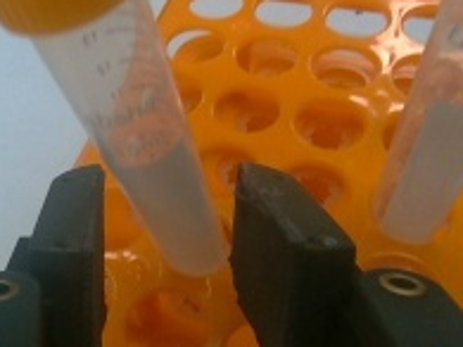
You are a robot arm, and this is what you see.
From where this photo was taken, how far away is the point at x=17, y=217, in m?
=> 0.183 m from the camera.
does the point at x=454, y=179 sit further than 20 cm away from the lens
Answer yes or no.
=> No.
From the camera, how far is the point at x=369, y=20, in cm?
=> It's about 17.8 cm away.
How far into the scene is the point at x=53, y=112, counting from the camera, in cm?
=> It's roughly 21.5 cm from the lens.
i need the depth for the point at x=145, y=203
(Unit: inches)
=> It's roughly 3.3 in from the lens.
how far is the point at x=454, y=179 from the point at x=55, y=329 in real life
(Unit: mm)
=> My estimate is 81 mm.
